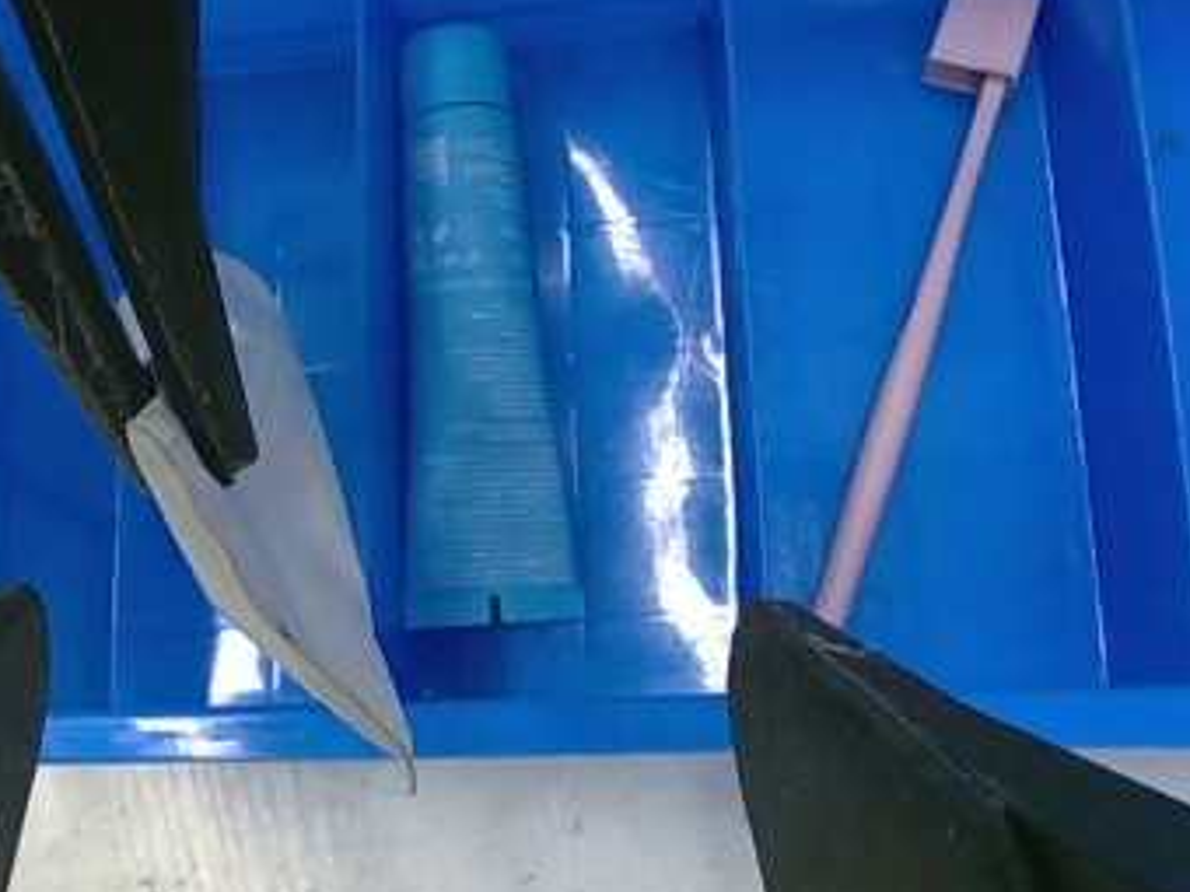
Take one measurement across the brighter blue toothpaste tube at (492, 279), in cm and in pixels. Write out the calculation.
Physical span: about 14.6 cm
Edge pixels: (490, 29), (495, 623)
Apparent span = sqrt((495 - 490)^2 + (623 - 29)^2) = 594 px
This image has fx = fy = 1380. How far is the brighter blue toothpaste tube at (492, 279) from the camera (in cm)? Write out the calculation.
Depth = focal length * physical span / apparent span = 1380 * 14.6 / 594 = 33.9 cm
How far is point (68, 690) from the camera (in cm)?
33.1
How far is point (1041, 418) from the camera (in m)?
0.327
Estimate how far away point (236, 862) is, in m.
0.347
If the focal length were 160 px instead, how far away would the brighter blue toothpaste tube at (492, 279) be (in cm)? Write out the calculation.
Depth = focal length * physical span / apparent span = 160 * 14.6 / 594 = 3.9 cm
